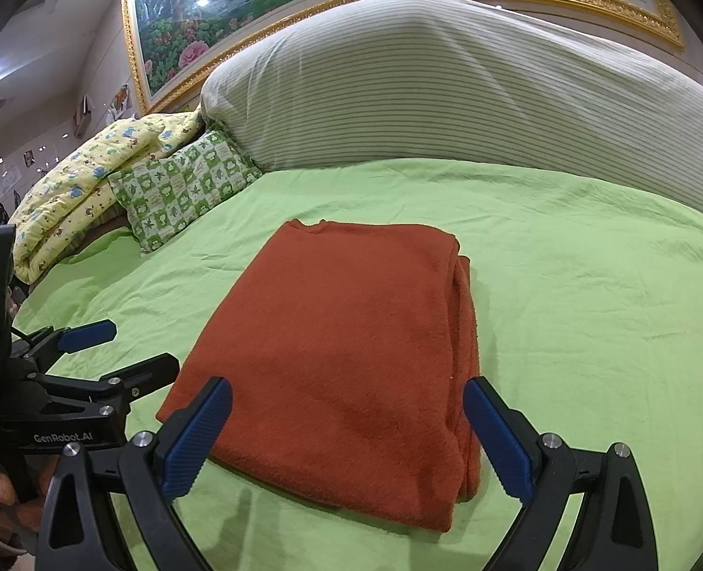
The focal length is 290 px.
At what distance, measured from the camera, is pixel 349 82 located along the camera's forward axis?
425 mm

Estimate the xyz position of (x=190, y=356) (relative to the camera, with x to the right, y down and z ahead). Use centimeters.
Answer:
(-13.6, 5.9, 21.4)

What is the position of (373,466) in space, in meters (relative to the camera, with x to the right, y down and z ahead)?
(0.013, 0.099, 0.137)

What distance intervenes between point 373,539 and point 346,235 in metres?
0.290

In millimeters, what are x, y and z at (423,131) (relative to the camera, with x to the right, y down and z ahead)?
(122, -263, 436)

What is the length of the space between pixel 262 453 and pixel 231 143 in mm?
683

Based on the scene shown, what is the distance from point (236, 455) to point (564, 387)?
230 millimetres

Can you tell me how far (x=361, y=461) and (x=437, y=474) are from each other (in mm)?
43

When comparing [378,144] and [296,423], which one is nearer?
[296,423]

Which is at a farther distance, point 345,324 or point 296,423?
point 345,324

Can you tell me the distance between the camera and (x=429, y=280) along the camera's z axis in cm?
23.2

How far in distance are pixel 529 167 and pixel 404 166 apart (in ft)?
0.714

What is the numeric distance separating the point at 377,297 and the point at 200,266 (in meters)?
0.305

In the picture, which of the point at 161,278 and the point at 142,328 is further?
the point at 161,278

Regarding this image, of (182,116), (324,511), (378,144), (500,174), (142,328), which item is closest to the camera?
(324,511)

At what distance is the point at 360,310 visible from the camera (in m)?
0.224

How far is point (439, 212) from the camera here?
0.376 meters

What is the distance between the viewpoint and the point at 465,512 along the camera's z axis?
11.9 centimetres

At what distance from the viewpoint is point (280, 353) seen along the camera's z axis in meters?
0.201

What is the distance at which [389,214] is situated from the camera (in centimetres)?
39.7

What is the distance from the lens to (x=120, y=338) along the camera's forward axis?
29.9cm

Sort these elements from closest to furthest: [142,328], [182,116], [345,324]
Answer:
[345,324] → [142,328] → [182,116]

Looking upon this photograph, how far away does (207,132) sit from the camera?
0.605 m
